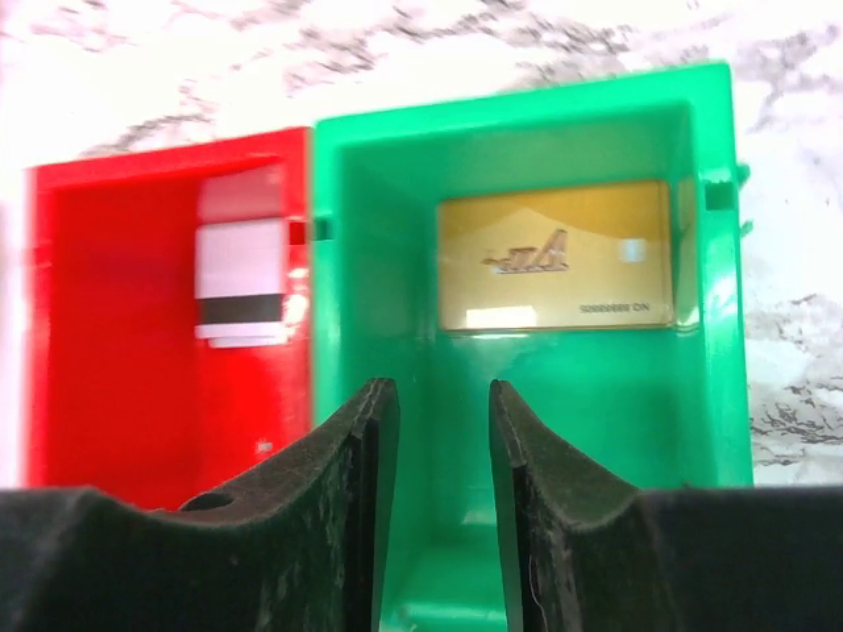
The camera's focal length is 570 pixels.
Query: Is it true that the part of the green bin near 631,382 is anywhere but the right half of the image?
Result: No.
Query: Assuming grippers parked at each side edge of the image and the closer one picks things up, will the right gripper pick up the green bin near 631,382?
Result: Yes.
